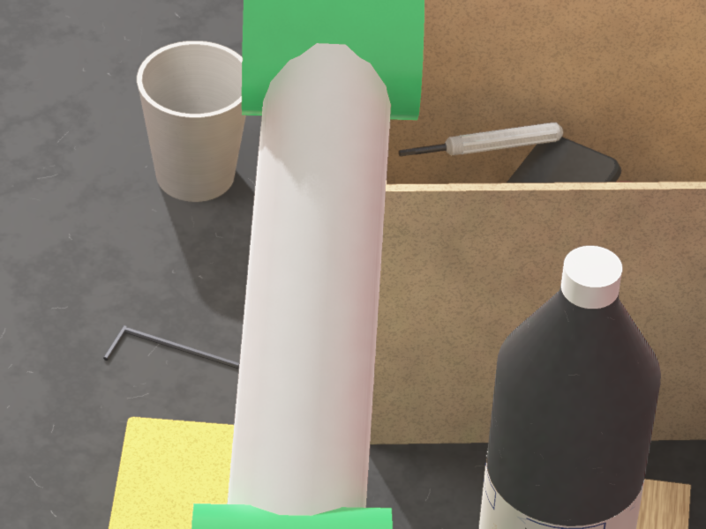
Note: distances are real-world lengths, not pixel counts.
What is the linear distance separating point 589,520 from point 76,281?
1.558ft

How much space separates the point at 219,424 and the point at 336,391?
0.776 m

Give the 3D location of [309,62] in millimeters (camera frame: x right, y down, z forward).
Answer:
(-16, -73, 1012)

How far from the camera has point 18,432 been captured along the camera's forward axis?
1.762 meters

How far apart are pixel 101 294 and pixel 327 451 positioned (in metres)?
0.927

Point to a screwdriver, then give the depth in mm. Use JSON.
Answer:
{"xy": [492, 140], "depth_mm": 1791}

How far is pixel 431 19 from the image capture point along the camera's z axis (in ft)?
5.821

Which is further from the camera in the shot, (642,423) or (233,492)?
(642,423)

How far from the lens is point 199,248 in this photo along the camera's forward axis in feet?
6.178

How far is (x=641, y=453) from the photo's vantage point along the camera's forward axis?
4.949 ft

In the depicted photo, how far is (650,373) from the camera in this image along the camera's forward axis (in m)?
1.485

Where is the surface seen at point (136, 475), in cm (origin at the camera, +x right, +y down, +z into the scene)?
(-13.0, 12.7, 168.7)

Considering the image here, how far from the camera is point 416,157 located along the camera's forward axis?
6.096 feet

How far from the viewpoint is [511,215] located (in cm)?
162.8

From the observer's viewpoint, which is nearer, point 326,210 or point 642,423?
point 326,210

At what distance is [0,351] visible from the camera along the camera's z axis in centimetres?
181.0

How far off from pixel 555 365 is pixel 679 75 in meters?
0.411

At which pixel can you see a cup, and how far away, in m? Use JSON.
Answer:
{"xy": [193, 117], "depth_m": 1.845}

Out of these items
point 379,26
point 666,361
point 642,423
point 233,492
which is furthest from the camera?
point 666,361
